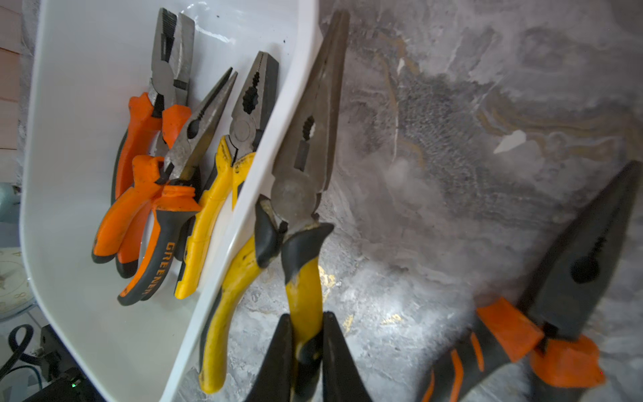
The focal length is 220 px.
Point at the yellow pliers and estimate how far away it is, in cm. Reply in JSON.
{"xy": [255, 102], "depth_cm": 13.7}
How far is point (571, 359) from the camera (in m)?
0.091
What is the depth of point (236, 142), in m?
0.142
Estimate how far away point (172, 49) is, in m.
0.162
